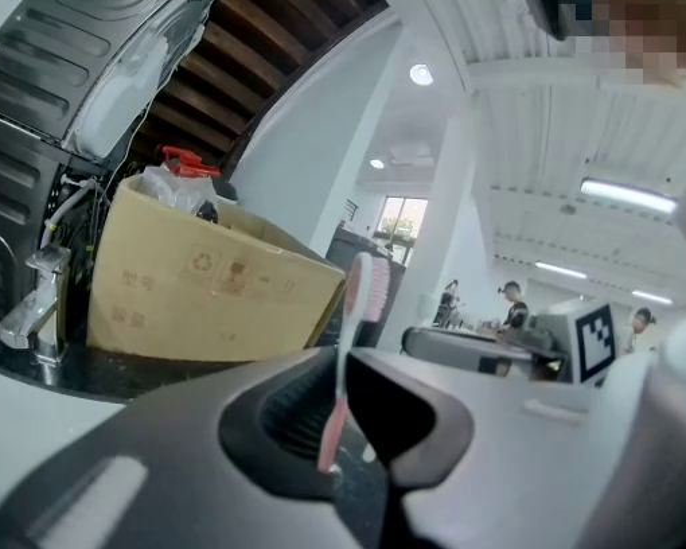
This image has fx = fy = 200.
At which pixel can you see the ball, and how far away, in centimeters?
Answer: not visible
Point to the toothbrush, then give the depth in centimeters.
Answer: <343, 349>, 10.9cm
